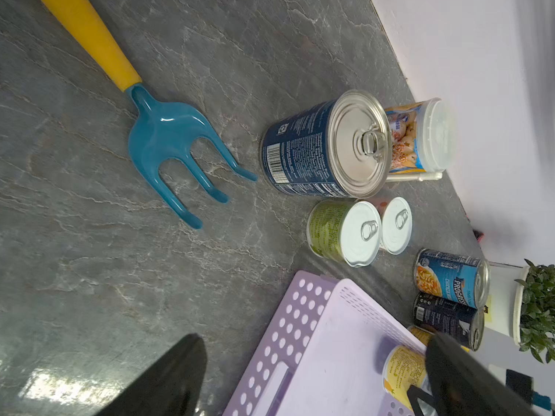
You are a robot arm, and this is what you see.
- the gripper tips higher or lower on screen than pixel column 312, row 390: higher
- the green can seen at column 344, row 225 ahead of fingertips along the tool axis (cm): 17
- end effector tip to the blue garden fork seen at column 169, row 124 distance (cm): 20
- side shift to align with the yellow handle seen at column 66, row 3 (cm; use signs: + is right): -16
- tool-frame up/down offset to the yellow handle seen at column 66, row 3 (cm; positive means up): 13
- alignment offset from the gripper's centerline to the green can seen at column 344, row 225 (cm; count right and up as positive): (4, -5)
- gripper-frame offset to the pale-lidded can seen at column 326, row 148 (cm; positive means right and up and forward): (1, 4, 13)
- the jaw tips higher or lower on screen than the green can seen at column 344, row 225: lower
